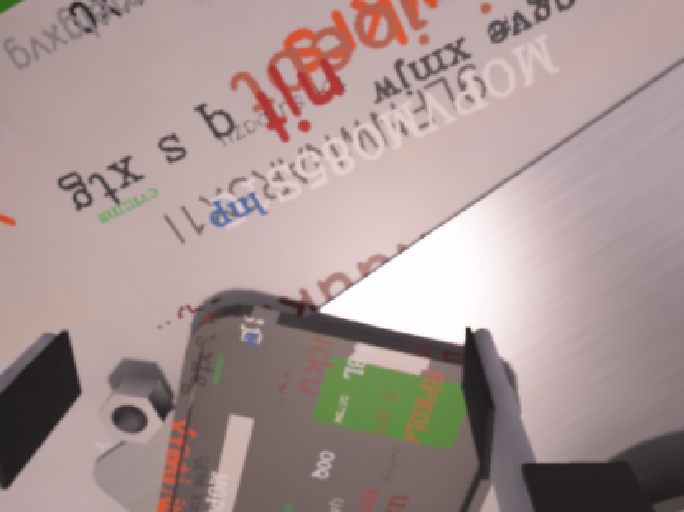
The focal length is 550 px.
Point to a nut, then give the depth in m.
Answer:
(131, 418), 0.277 m

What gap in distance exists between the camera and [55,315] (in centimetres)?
26.5

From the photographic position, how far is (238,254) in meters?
0.25

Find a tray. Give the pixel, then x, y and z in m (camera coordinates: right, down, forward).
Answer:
(313, 468), at (-0.013, 0.105, 0.286)

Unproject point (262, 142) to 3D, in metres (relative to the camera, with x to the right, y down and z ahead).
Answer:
(-0.031, -0.046, 0.224)

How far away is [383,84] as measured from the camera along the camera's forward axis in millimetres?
210

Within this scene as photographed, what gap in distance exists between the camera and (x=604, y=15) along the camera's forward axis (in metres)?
0.19

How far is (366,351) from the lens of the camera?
0.25 meters

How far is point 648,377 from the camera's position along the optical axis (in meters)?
0.25

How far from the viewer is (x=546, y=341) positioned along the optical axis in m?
0.25

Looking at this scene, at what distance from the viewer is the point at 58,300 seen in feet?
0.86
